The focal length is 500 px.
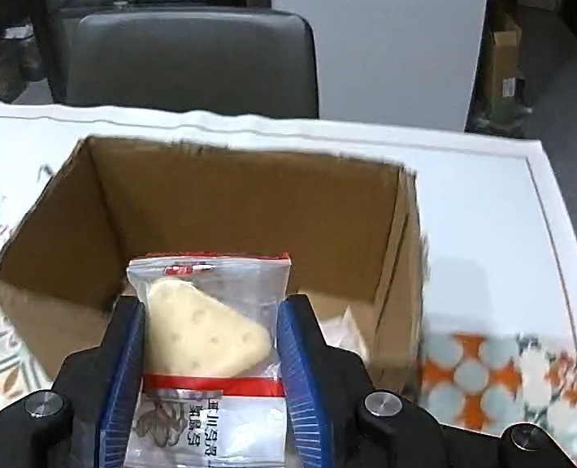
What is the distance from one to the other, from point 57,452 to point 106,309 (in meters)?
0.354

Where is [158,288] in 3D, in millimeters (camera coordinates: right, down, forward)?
(-32, 14, 122)

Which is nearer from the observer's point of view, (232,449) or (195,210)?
(232,449)

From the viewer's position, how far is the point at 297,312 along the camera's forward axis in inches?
4.56

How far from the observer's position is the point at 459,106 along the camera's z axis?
1.418 metres

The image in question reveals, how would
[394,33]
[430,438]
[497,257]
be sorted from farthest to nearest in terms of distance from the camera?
[394,33] → [497,257] → [430,438]

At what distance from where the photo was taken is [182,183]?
0.354 meters

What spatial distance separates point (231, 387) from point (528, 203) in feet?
1.627

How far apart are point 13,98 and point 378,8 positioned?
5.845ft

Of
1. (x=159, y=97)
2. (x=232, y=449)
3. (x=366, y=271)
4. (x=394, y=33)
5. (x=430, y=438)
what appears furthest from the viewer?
(x=394, y=33)

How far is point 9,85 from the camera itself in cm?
203.8

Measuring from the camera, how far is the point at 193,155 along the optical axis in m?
0.336

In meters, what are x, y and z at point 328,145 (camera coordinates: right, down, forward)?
(0.050, -0.106, 0.597)

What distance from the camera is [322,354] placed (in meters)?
0.100

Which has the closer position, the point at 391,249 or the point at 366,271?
the point at 391,249

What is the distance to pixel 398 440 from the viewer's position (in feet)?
0.248

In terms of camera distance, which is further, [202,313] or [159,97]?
[159,97]

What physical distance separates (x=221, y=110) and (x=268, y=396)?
1.962ft

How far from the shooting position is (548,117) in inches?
77.84

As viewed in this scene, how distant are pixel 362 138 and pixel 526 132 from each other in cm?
159.4

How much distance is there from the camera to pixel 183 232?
0.394 m

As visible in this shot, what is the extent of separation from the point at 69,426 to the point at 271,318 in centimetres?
6.1

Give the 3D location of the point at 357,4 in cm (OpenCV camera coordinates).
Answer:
(20.1, -60.8, 124.3)
